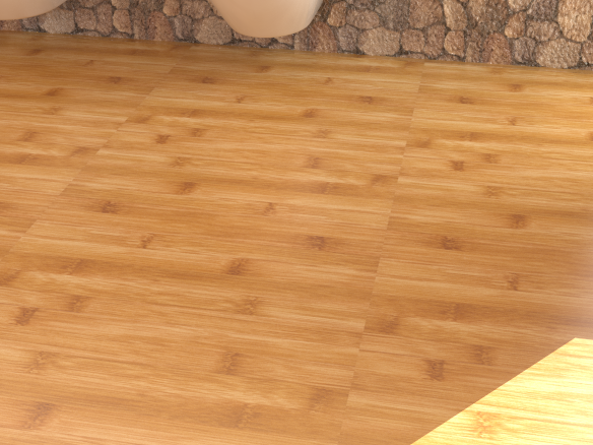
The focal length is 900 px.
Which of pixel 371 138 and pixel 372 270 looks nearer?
pixel 372 270

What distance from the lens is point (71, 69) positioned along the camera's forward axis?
302cm

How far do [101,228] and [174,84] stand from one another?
0.88 meters

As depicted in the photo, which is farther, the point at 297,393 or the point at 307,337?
the point at 307,337

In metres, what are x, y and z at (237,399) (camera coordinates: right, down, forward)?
(-0.11, 0.32, 1.65)

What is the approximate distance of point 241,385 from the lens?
66.2 inches

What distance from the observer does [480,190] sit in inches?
90.3

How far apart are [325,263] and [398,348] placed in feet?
1.06

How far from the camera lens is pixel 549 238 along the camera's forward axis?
210 centimetres

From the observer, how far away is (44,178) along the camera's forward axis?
236 cm

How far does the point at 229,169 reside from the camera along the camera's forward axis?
2.40 metres

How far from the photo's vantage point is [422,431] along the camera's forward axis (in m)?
1.58

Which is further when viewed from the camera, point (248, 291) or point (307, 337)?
point (248, 291)

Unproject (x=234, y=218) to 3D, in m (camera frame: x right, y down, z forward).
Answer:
(-0.15, -0.01, 2.18)

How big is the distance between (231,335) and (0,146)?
109cm

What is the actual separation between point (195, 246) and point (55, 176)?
0.53 meters

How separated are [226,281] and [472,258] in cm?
55

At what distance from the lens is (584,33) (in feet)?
9.47

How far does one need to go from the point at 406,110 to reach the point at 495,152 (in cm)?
36

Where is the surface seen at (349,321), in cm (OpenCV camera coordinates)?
(11, 20, 184)

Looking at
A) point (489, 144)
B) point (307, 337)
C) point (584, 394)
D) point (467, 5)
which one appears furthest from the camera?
point (467, 5)

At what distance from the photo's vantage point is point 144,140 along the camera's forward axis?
2551 mm

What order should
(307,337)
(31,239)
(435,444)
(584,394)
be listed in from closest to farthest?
(435,444) → (584,394) → (307,337) → (31,239)
